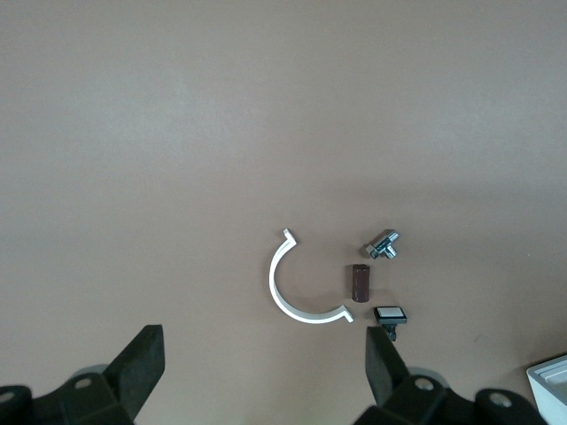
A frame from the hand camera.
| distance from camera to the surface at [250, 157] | 573 mm |
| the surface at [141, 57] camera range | 544 mm |
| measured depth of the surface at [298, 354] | 639 mm |
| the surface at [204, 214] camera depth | 591 mm |
